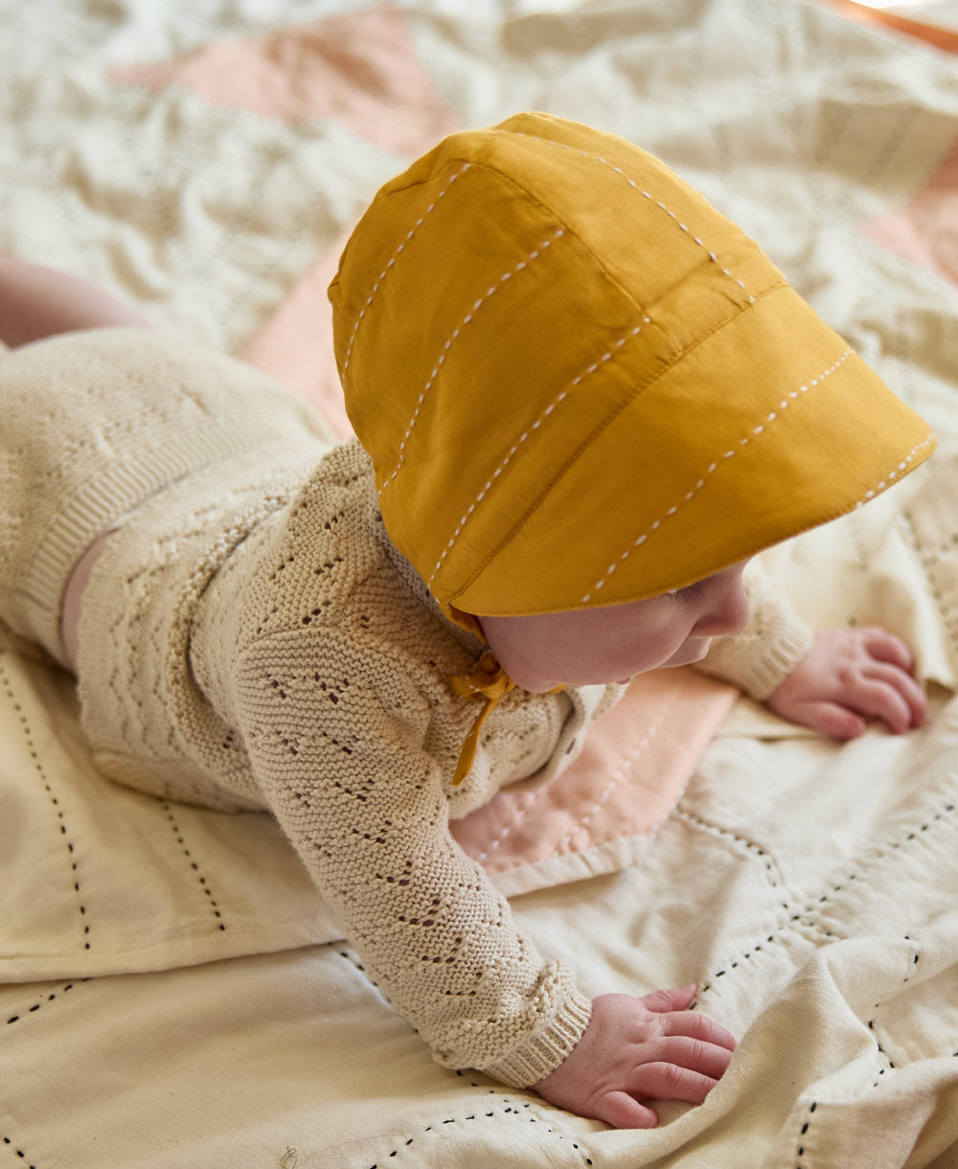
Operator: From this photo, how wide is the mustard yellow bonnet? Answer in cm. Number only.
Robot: 14.2
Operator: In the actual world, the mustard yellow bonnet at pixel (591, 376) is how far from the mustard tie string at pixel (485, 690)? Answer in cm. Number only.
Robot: 14.3
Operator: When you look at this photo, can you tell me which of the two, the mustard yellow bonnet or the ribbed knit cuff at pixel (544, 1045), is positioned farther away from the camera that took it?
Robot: ribbed knit cuff
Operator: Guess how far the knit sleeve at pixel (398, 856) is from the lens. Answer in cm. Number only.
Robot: 57.5
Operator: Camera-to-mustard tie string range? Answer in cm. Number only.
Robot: 58.1
